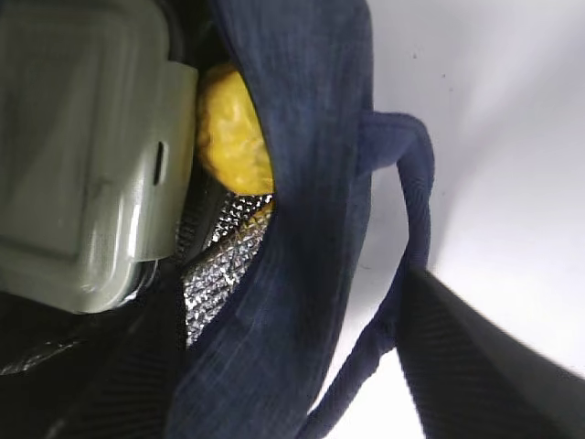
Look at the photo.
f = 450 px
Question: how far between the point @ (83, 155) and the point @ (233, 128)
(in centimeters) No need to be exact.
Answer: The distance is about 6 centimeters.

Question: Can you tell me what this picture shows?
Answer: It shows a close-up of an open dark blue fabric bag on a white surface, with a rounded yellow item, a pale grey-green plastic container and a shiny silver textured material inside.

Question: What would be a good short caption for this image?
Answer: Looking into an open, packed fabric bag

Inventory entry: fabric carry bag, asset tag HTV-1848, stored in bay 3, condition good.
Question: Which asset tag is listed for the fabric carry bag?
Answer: HTV-1848

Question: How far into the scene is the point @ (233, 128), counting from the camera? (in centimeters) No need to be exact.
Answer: Depth: 21 centimeters.

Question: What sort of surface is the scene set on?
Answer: A plain white surface

